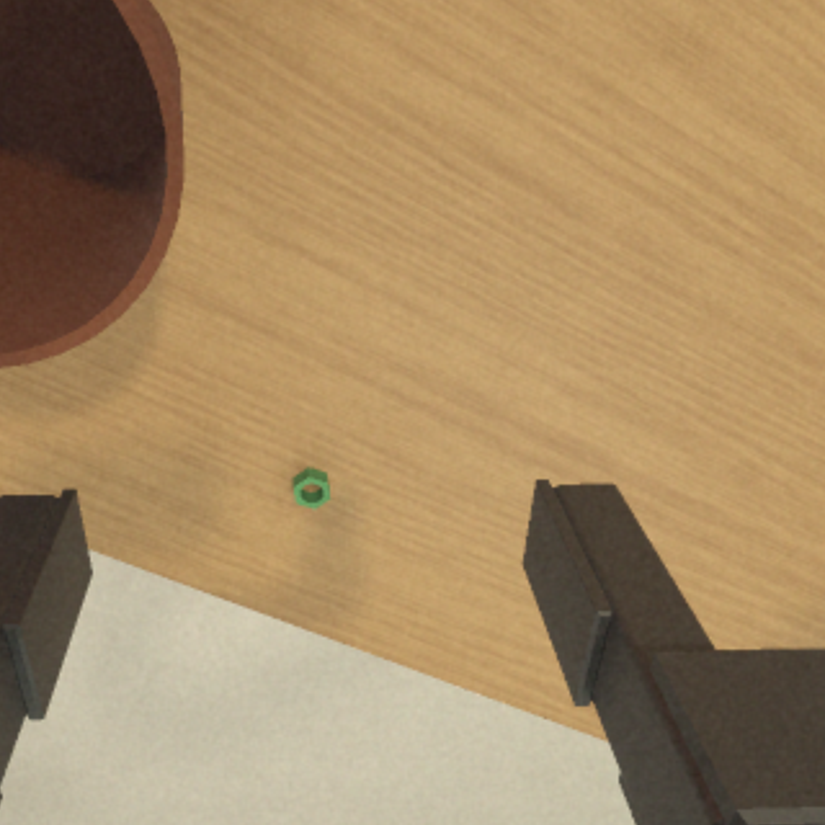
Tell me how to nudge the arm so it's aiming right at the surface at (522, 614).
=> right by 91 mm and down by 159 mm
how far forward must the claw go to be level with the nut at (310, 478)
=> 123 mm
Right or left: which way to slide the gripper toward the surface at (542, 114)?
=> right
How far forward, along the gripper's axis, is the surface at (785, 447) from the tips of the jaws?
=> 132 mm
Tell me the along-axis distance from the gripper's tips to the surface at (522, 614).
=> 130 mm
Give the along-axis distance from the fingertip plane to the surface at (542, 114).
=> 132 mm
